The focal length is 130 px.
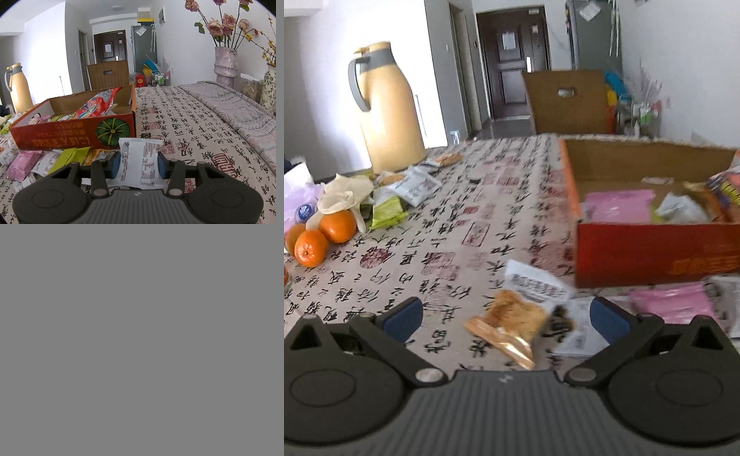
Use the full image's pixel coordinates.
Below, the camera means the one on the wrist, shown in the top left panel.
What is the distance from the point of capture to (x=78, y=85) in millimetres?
2877

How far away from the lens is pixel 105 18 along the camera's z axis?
3168mm

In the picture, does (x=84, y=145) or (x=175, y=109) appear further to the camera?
(x=175, y=109)

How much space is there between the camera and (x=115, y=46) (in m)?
3.990

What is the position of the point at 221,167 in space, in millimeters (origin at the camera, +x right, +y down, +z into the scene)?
(130, 68, 162)

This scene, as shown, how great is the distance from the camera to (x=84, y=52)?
3329 millimetres

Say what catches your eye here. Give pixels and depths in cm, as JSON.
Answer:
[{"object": "white snack pack", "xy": [140, 163], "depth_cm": 11.6}, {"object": "red cardboard box", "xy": [69, 136], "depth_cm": 21.0}]

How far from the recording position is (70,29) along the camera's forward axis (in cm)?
208.1

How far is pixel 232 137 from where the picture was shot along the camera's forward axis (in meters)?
0.226

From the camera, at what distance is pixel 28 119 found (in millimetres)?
280

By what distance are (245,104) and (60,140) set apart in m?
0.565

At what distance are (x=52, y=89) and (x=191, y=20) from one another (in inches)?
117.03

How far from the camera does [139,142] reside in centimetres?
13.5

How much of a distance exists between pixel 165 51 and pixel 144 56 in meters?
0.906

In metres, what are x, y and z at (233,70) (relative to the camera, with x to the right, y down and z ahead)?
(0.453, -0.257, 0.447)

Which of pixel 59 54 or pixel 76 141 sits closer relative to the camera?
pixel 76 141

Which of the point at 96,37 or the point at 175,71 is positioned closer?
the point at 175,71
